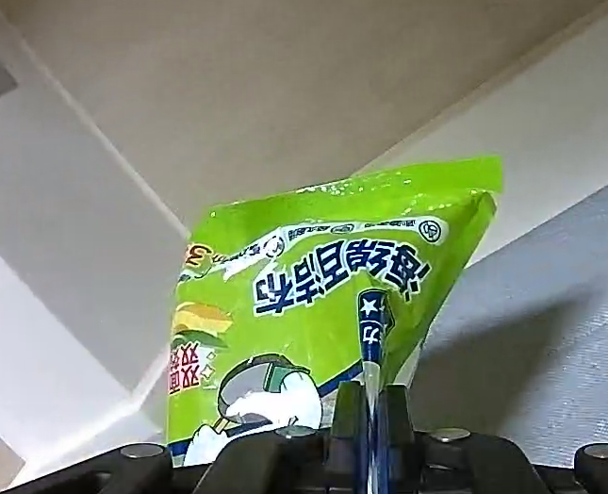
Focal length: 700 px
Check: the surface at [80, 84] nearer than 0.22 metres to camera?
No.
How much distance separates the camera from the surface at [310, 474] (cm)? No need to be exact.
10
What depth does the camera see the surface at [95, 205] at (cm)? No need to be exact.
48
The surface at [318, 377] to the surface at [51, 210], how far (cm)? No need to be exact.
34
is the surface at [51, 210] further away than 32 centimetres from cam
Yes.
